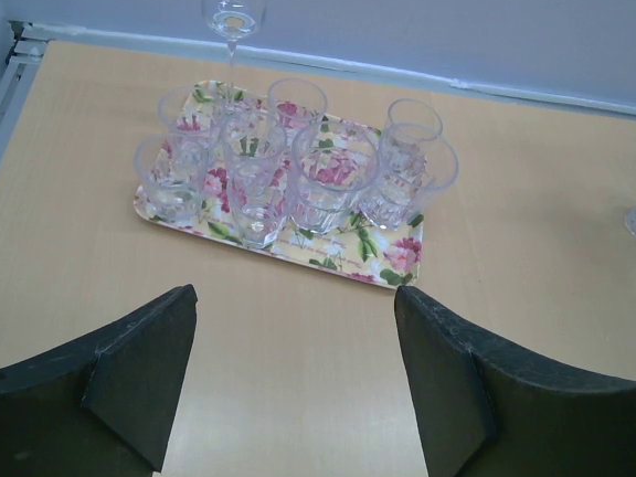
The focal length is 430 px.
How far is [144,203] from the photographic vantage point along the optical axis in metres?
0.43

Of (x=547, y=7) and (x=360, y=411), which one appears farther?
(x=547, y=7)

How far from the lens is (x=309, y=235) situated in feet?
1.49

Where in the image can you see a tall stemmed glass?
[232, 19]

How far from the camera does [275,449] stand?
0.34 meters

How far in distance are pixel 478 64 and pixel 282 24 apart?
0.966ft

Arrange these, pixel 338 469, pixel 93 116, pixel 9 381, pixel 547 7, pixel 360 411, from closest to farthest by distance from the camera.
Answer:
pixel 9 381
pixel 338 469
pixel 360 411
pixel 93 116
pixel 547 7

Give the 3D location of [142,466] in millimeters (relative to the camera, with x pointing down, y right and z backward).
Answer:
(56, -43, -103)

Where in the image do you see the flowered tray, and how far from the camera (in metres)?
[392, 264], 0.457 metres

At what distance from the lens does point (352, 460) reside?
352 mm

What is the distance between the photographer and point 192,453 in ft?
1.08

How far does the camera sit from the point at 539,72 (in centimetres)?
66.0

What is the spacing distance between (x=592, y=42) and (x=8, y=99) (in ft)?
2.52

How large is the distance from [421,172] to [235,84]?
25.9 centimetres

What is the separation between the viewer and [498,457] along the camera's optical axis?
7.1 centimetres

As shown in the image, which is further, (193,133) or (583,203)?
(583,203)

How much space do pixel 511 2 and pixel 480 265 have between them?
1.150 ft

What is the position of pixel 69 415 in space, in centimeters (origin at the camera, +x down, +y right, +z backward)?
(3.0, -4.3, -7.2)

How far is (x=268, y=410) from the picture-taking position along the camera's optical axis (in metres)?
0.36
